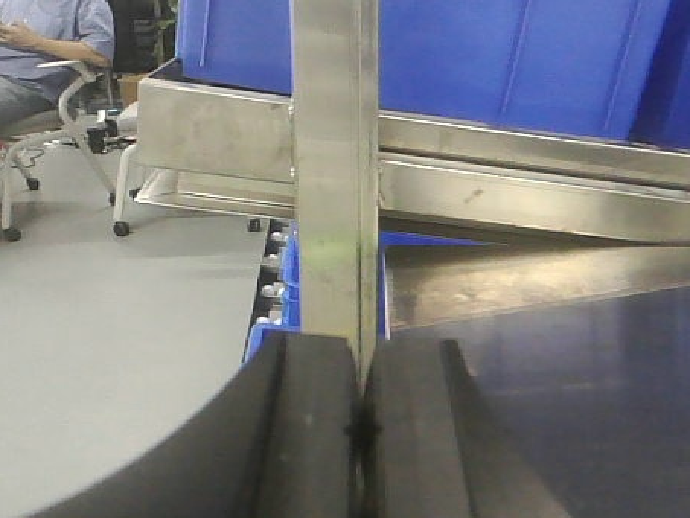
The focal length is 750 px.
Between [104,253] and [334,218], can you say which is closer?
[334,218]

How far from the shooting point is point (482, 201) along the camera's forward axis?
591mm

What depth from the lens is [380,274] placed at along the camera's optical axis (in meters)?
0.595

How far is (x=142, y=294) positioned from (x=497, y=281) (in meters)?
1.940

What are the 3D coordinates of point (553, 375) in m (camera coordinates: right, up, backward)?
(0.113, -0.063, -0.413)

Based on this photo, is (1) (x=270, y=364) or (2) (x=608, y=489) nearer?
(1) (x=270, y=364)

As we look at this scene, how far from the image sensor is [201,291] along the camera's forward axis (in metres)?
2.361

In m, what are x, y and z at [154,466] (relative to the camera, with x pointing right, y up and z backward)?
(-0.020, -0.021, -0.079)

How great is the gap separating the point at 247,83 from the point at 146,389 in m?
1.333

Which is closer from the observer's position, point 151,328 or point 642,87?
point 642,87

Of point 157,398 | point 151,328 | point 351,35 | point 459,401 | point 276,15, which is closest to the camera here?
point 459,401

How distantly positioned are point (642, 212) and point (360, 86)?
251mm

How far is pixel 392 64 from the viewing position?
0.691 meters

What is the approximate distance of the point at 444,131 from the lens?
1.996 feet

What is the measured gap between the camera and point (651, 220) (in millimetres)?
605

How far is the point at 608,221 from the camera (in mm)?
602

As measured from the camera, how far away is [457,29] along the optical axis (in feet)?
2.236

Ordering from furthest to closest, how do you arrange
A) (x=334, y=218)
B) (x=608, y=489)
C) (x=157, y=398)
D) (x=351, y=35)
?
(x=157, y=398) > (x=334, y=218) > (x=351, y=35) > (x=608, y=489)

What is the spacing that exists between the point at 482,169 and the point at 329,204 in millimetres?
124

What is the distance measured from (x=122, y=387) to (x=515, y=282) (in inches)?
59.84

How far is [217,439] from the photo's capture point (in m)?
0.085

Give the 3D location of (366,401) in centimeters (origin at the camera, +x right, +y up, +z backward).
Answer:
(0.3, -1.9, -10.0)
